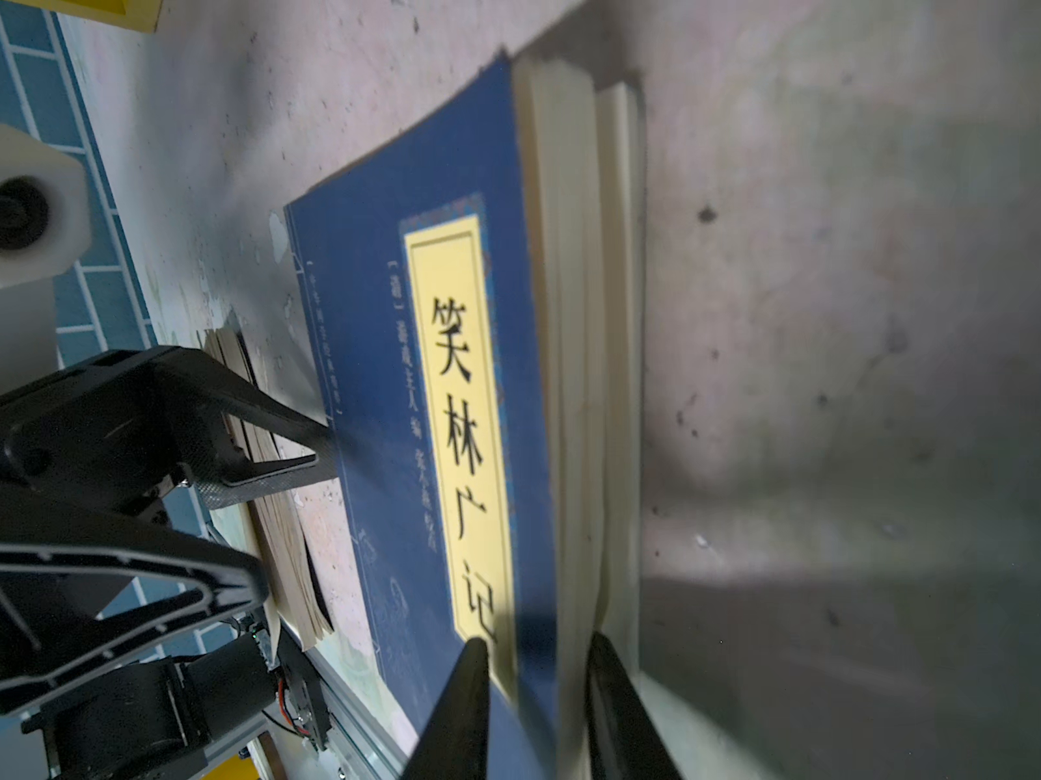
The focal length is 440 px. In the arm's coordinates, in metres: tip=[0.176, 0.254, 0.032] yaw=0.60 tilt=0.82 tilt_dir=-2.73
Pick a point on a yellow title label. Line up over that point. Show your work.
Yellow title label: at (443, 250)
Spot straight below the gripper: (524, 659)
Error right in the image ≈ -0.020 m
Error up in the image ≈ 0.078 m
Image right, in the arm's axes = (cos(yaw), sin(yaw)) = (cos(0.60), sin(0.60)) = (0.825, 0.565)
Image up, in the arm's axes = (-sin(yaw), cos(yaw)) = (-0.565, 0.825)
Move = error right * image right + error up * image up = -0.020 * (0.825, 0.565) + 0.078 * (-0.565, 0.825) = (-0.061, 0.053) m
Goal = tip + move = (0.176, 0.254) + (-0.061, 0.053) = (0.115, 0.307) m
Distance to move = sqrt((-0.061)^2 + 0.053^2) = 0.081 m
Lined up before the move (within 0.02 m)? 0.081 >= 0.02, so no
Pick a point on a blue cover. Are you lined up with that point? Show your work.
Blue cover: at (447, 169)
Spot straight below the gripper: (524, 659)
Error right in the image ≈ -0.018 m
Error up in the image ≈ 0.091 m
Image right, in the arm's axes = (cos(yaw), sin(yaw)) = (cos(0.60), sin(0.60)) = (0.825, 0.565)
Image up, in the arm's axes = (-sin(yaw), cos(yaw)) = (-0.565, 0.825)
Move = error right * image right + error up * image up = -0.018 * (0.825, 0.565) + 0.091 * (-0.565, 0.825) = (-0.066, 0.065) m
Goal = tip + move = (0.176, 0.254) + (-0.066, 0.065) = (0.110, 0.319) m
Distance to move = sqrt((-0.066)^2 + 0.065^2) = 0.093 m
Lined up (within 0.02 m)? 0.093 >= 0.02, so no
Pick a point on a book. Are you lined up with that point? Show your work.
Book: at (473, 307)
Spot straight below the gripper: (524, 659)
Error right in the image ≈ -0.011 m
Error up in the image ≈ 0.069 m
Image right, in the arm's axes = (cos(yaw), sin(yaw)) = (cos(0.60), sin(0.60)) = (0.825, 0.565)
Image up, in the arm's axes = (-sin(yaw), cos(yaw)) = (-0.565, 0.825)
Move = error right * image right + error up * image up = -0.011 * (0.825, 0.565) + 0.069 * (-0.565, 0.825) = (-0.048, 0.051) m
Goal = tip + move = (0.176, 0.254) + (-0.048, 0.051) = (0.128, 0.305) m
Distance to move = sqrt((-0.048)^2 + 0.051^2) = 0.070 m
Lined up (within 0.02 m)? 0.070 >= 0.02, so no
